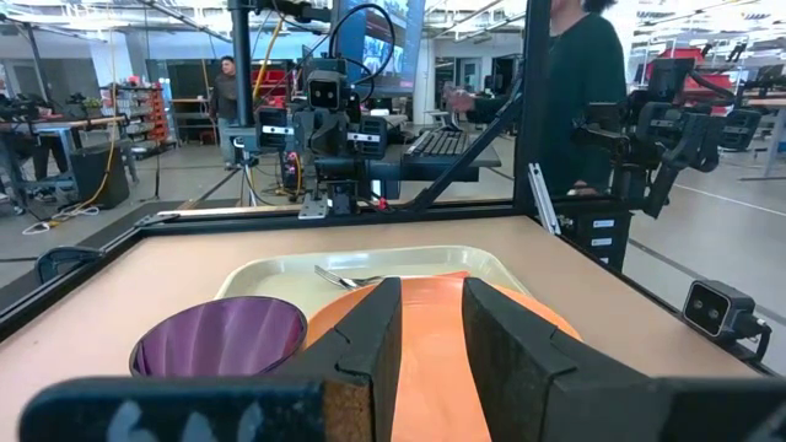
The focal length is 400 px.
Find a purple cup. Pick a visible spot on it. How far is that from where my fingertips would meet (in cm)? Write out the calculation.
Where the fingertips would meet: pixel (433, 294), depth: about 11.0 cm
Purple cup: pixel (233, 337), depth: about 24.4 cm
Ahead = object depth - fingertip depth = 24.4 - 11.0 = 13.4 cm
Right of the fingertips: about -11.0 cm
Down from the fingertips: about 5.0 cm
Straight-line distance = sqrt(ahead^2 + right^2 + down^2) = sqrt(13.4^2 + (-11.0)^2 + 5.0^2) = 18.0 cm
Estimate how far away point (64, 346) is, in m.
0.40
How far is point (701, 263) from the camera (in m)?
2.35
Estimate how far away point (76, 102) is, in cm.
398.9
